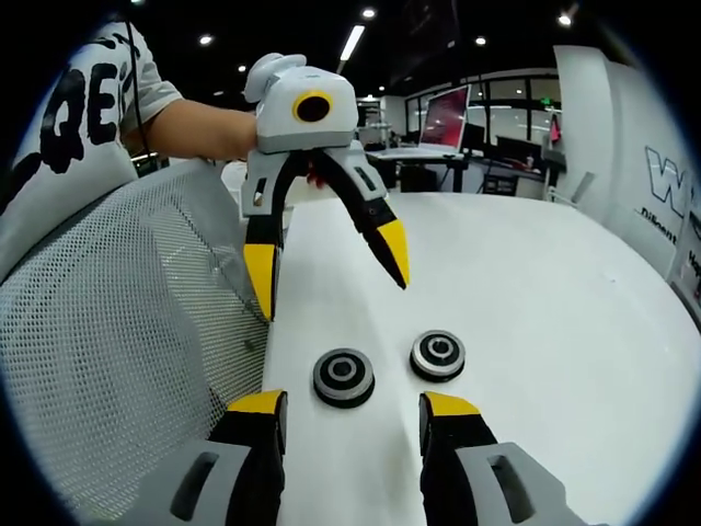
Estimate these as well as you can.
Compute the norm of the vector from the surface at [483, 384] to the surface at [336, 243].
About 27.5 cm, straight-line.
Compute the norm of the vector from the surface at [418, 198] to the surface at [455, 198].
About 11.0 cm, straight-line.
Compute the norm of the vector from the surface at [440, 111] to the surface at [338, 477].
About 92.5 cm, straight-line.
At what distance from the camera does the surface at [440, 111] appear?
I'd estimate 60.9 cm.
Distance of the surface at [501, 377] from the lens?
Somewhere near 15.0 cm.
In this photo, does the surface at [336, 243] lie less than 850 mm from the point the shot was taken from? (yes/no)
Yes
